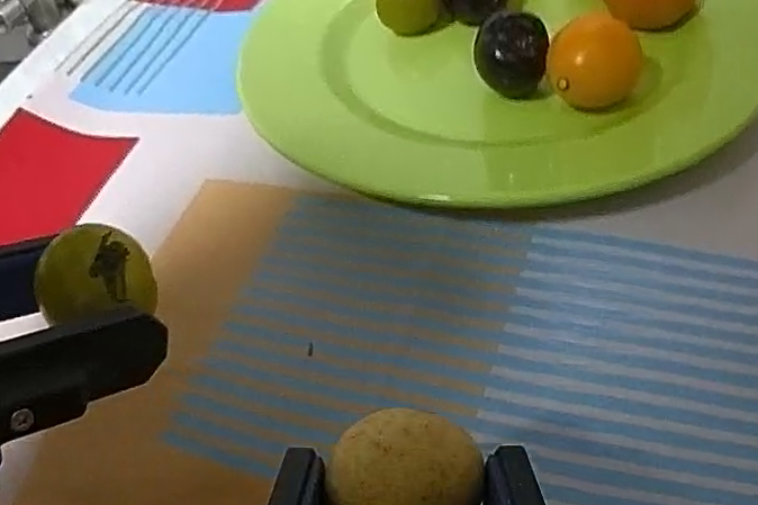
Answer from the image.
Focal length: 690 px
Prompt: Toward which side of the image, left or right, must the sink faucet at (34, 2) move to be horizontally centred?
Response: Right

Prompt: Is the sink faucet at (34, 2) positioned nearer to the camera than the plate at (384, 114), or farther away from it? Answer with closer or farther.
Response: Farther

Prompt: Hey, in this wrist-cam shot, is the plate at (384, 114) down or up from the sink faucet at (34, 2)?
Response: Down

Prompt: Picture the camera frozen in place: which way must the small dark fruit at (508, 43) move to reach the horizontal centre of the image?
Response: Left

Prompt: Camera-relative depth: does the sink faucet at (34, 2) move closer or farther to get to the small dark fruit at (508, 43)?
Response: Closer

